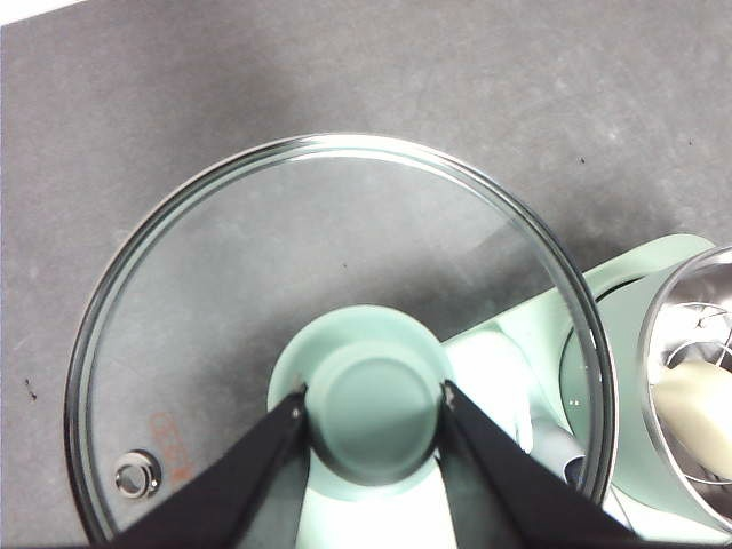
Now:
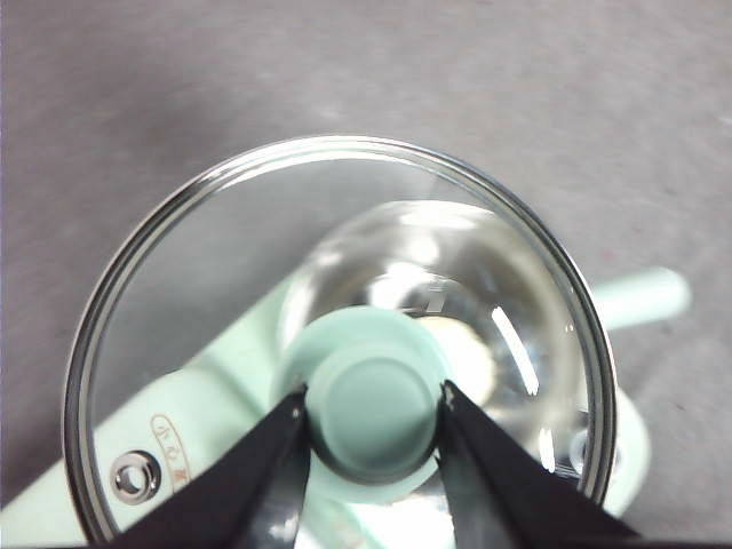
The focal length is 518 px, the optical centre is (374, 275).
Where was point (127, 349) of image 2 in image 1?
[396, 295]
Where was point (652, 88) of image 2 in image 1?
out of view
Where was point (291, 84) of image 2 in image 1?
[586, 98]
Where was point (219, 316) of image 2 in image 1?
[478, 290]
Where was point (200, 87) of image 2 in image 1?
[506, 80]
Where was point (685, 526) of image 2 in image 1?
out of view
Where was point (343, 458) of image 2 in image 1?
moved
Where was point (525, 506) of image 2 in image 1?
on the gripper
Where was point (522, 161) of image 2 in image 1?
out of view
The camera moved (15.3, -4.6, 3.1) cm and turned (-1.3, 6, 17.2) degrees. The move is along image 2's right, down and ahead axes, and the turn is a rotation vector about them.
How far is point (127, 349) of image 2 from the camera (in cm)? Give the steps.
Match in image 1: (396, 295)
Lens distortion: small
With the camera's turn undone = (396, 295) rotated by (1.3, -6, -17.2) degrees = (346, 284)
Disparity in x = 346 − 127 = 219 px
Pixels from centre = 346 − 374 = -28 px
Depth = (focal length × move right − pixels from centre × move ahead) ÷ disparity = (518 × 15.3 − (-28) × 3.1) ÷ 219 = (7925.4 − (-86.8)) ÷ 219 = 8012.2 ÷ 219 = 36.6 cm
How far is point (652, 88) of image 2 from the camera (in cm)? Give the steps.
Match in image 1: out of view, so can't triangulate
Depth ≈ 49.2 cm
